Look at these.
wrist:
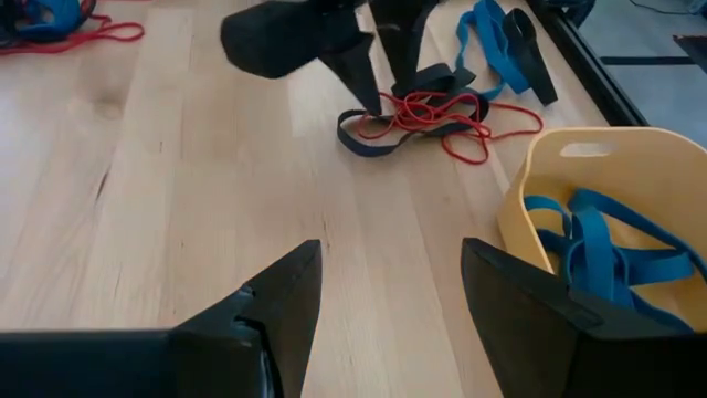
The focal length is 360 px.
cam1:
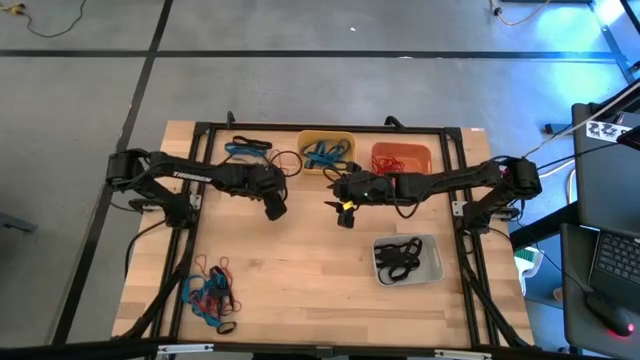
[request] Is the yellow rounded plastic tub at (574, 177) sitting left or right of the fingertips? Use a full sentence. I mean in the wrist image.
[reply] The lateral correction needed for the yellow rounded plastic tub at (574, 177) is to the right.
